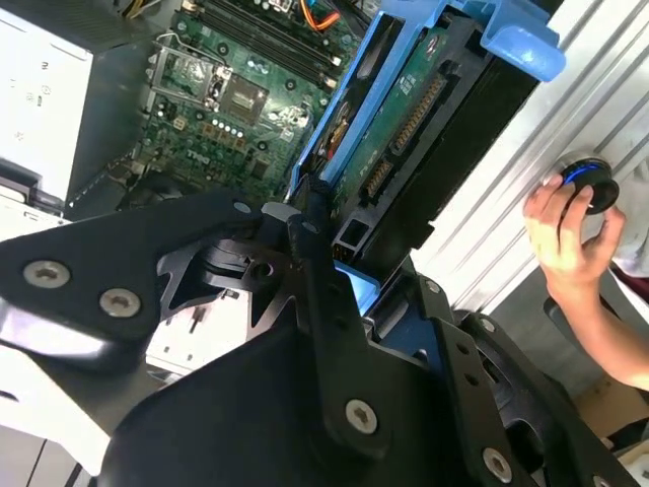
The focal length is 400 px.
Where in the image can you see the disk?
(406,112)

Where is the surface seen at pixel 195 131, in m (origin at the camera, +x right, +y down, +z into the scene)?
(-0.141, -0.122, 0.446)

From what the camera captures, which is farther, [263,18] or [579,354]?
[579,354]

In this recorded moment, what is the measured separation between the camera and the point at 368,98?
13.7cm

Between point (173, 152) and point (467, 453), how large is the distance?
0.456 meters

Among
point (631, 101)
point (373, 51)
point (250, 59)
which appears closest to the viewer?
point (373, 51)

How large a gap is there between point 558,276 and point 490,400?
507mm

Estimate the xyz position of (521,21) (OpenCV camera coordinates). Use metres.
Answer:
(0.046, -0.051, 0.092)

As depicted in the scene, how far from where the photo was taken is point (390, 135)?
0.375 ft

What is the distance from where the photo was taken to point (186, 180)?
477mm

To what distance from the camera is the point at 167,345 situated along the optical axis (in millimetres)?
663

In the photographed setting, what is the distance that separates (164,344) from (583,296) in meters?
0.632

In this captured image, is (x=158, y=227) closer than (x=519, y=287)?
Yes

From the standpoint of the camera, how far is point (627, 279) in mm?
938

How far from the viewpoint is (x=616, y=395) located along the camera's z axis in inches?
73.76

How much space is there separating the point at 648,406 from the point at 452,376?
90.63 inches

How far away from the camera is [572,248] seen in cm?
45.7

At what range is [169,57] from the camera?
39.9 centimetres
